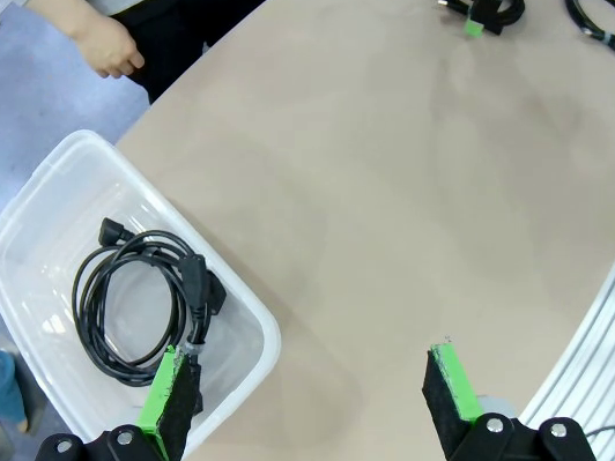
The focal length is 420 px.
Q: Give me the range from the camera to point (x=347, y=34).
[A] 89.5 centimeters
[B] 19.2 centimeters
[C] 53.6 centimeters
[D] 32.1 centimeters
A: [C]
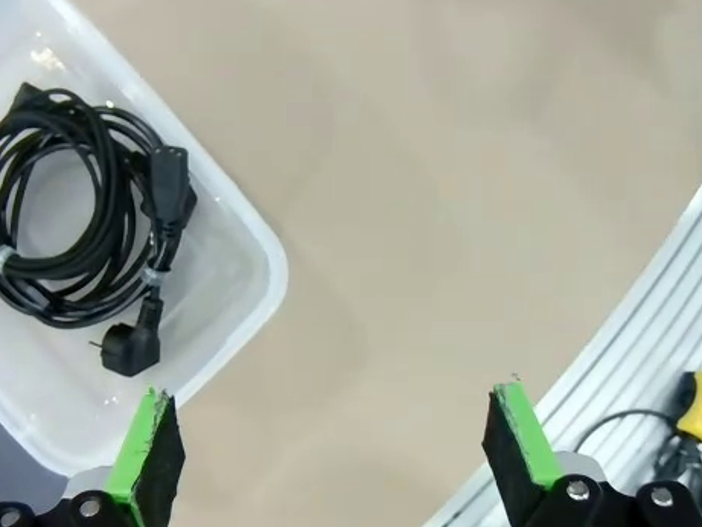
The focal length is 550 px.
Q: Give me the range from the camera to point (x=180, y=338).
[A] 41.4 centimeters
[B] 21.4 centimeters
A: [A]
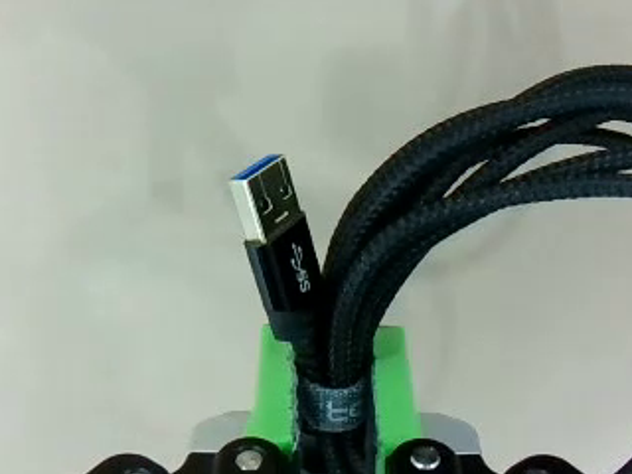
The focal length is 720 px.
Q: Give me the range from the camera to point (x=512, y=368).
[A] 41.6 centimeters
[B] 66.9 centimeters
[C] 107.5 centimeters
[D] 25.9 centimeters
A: [D]
